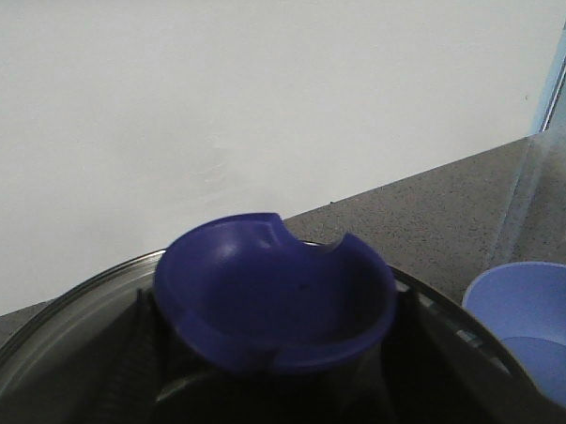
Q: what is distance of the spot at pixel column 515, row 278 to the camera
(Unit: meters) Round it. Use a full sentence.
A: From the look of it, the spot at pixel column 515, row 278 is 0.34 m from the camera.
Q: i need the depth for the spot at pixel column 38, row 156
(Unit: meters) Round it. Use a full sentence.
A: The depth at the spot at pixel column 38, row 156 is 0.32 m.
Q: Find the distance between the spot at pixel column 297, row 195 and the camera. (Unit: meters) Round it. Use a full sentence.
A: The distance between the lens and the spot at pixel column 297, row 195 is 0.49 m.
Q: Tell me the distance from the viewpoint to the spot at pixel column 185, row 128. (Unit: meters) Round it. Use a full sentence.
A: In this image, the depth of the spot at pixel column 185, row 128 is roughly 0.37 m.
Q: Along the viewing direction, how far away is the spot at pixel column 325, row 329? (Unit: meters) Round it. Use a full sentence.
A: Seen from the camera, the spot at pixel column 325, row 329 lies at a depth of 0.11 m.
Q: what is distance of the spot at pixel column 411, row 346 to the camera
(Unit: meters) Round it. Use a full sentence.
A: The spot at pixel column 411, row 346 appears at a camera distance of 0.10 m.
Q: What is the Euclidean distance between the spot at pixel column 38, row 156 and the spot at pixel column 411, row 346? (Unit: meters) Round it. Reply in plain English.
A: Straight-line distance, the spot at pixel column 38, row 156 to the spot at pixel column 411, row 346: 0.30 m.
